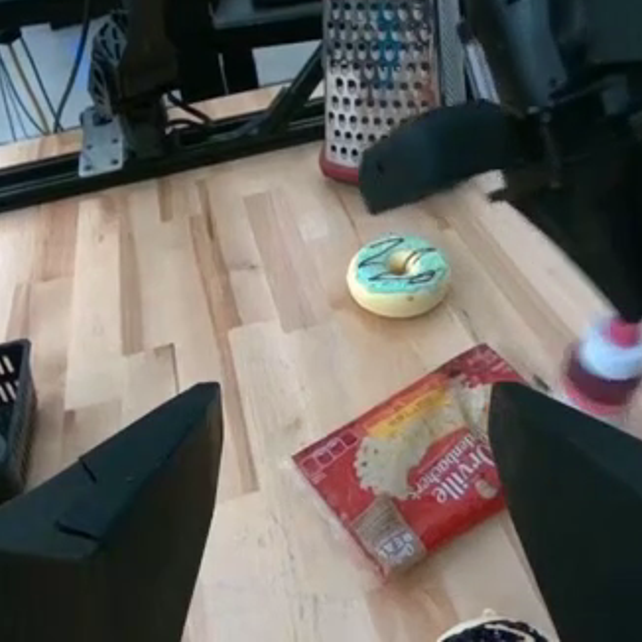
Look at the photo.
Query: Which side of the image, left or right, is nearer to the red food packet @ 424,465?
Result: Right.
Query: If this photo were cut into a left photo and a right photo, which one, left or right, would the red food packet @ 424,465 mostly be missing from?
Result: Left.
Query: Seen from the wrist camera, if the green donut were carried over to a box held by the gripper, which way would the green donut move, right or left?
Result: Left.
